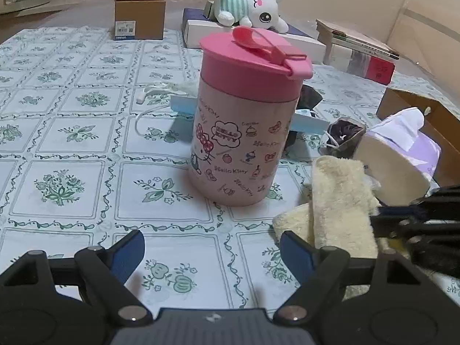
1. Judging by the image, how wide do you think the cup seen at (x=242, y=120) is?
About 7.7 centimeters, judging by the image.
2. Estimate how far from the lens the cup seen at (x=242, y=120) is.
The camera is 19.9 centimeters from the cup seen at (x=242, y=120).
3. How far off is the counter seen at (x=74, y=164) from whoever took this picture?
Roughly 25.4 centimeters.
